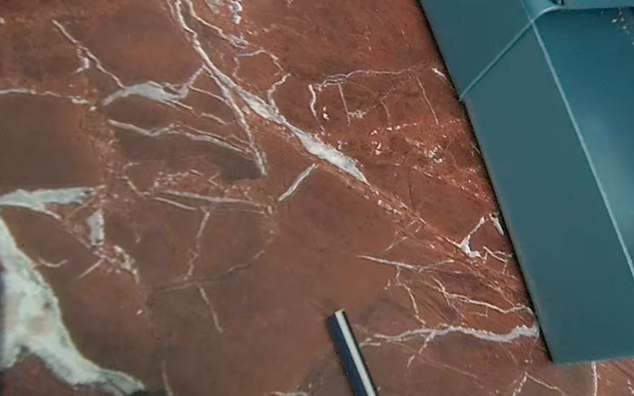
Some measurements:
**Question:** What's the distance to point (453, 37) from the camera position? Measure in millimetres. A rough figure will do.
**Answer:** 243 mm

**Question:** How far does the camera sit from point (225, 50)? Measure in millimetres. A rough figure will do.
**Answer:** 225 mm

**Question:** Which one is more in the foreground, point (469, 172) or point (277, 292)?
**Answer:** point (277, 292)

